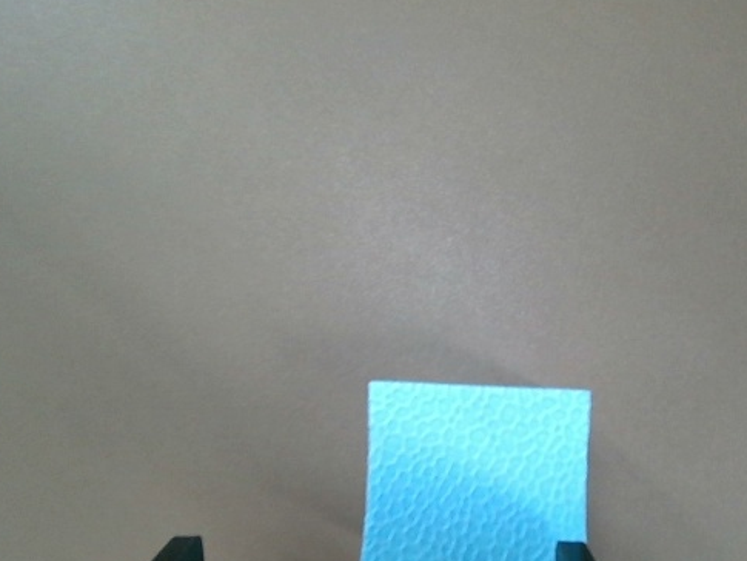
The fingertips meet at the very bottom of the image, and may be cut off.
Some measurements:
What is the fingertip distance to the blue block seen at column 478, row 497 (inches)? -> ~1.3 inches
